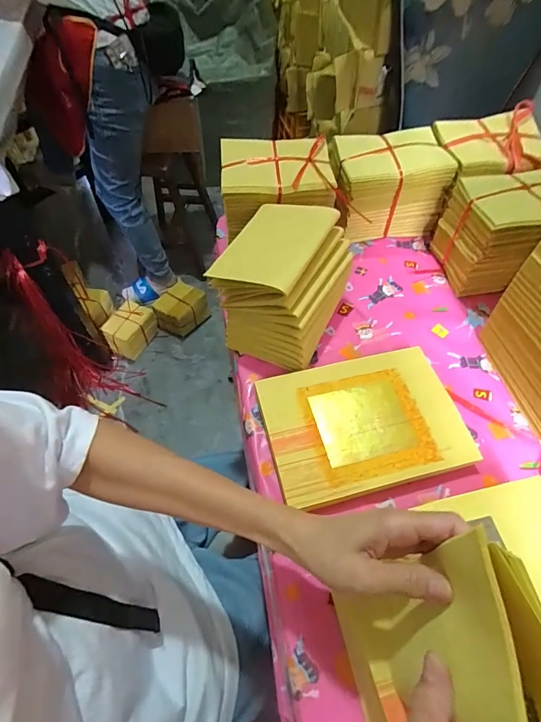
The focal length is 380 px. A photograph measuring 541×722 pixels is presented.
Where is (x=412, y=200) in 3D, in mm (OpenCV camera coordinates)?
(223, -251, 598)

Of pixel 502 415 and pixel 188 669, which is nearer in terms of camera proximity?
pixel 188 669

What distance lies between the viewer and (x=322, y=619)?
0.368 metres

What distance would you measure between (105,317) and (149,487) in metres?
1.248

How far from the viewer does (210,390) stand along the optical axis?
1393mm

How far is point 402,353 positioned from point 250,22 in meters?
1.661

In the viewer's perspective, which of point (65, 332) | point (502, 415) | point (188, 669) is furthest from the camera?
point (65, 332)

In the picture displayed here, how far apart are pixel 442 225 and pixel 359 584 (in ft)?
1.789

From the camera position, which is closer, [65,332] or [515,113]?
[515,113]

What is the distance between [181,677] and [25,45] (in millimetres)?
1494

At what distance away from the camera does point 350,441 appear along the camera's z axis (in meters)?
0.440

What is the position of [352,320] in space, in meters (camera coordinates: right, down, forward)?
(0.121, -0.060, 0.565)

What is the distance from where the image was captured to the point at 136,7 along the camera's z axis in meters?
1.062

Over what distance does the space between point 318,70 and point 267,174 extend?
3.478 ft

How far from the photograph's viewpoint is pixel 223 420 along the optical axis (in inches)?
54.20

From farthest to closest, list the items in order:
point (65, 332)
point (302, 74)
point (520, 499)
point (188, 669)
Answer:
point (302, 74)
point (65, 332)
point (188, 669)
point (520, 499)

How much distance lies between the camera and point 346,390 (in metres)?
0.477

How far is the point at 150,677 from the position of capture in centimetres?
41.5

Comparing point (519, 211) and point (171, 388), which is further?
point (171, 388)

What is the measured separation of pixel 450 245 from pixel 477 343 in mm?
157

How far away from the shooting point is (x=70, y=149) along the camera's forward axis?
4.784 ft

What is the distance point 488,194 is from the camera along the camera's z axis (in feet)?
1.740

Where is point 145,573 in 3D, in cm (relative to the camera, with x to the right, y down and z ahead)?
(-15.7, 26.6, 47.8)
